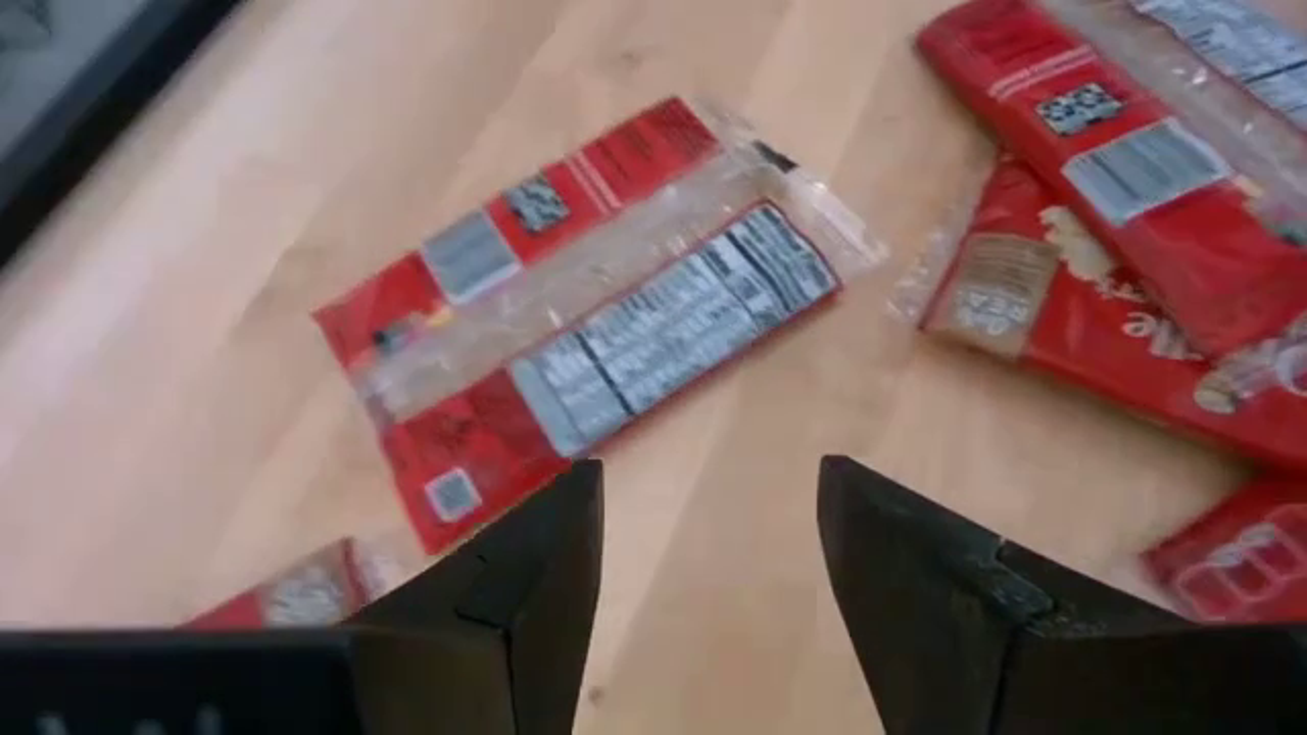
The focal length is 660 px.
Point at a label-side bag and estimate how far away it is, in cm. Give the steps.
Location: (664, 248)
Edges: (380, 431), (790, 164)
Size in pixels = sqrt((790 - 380)**2 + (431 - 164)**2) = 489 px
Physical size ~ 16.8 cm
Depth = focal length * physical size / size in pixels = 660 * 16.8 / 489 = 22.7 cm
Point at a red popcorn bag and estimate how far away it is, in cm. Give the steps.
Location: (1140, 176)
Edges: (1080, 220), (1183, 123)
Size in pixels = sqrt((1183 - 1080)**2 + (220 - 123)**2) = 141 px
Physical size ~ 4.5 cm
Depth = focal length * physical size / size in pixels = 660 * 4.5 / 141 = 21.1 cm
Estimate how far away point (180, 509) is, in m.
0.225
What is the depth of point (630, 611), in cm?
19.6
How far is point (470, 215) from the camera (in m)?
0.239
